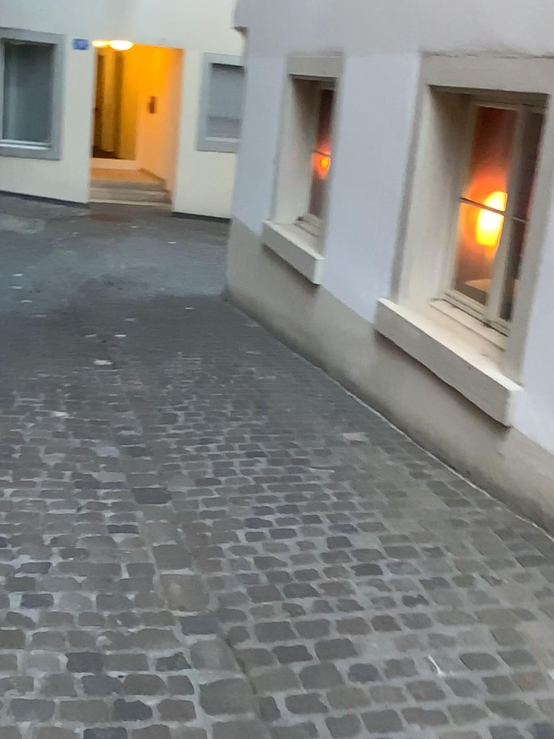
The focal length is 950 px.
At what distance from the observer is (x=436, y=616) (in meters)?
2.64

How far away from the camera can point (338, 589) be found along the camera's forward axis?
2.79 metres

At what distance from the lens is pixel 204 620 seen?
8.40ft

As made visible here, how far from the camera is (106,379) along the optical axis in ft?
16.3

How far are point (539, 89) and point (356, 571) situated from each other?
182 cm

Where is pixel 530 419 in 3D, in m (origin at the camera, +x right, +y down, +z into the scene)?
(0.89, 0.18, 3.37)

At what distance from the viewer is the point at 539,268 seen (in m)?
3.33

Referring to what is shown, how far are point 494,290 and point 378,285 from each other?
76 cm

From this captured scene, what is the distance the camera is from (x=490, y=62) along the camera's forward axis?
145 inches

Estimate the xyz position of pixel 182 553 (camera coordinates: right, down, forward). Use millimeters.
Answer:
(-290, 562, 2973)

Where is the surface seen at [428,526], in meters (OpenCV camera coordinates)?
(0.51, 0.53, 3.28)

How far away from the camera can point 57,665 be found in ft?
7.43

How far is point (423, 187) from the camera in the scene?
4408 mm

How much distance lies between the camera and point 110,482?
11.6 feet
